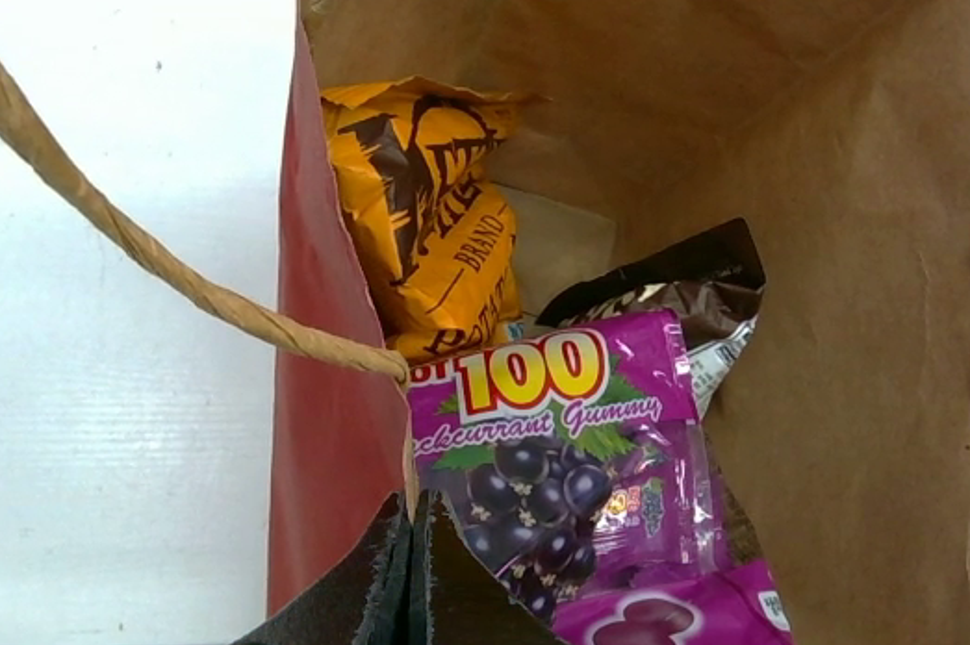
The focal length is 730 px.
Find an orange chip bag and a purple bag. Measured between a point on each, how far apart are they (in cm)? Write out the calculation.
Orange chip bag: pixel (431, 225), depth ≈ 24.4 cm
Purple bag: pixel (562, 445), depth ≈ 20.9 cm
Offset across the image ≈ 8.1 cm
Depth offset = 24.4 - 20.9 = 3.5 cm
Total distance = √(offset across the image² + depth offset²) = √(8.1² + 3.5²) = 8.8 cm
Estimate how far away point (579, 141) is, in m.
0.322
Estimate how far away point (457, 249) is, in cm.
26.1
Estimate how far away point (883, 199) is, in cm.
23.5
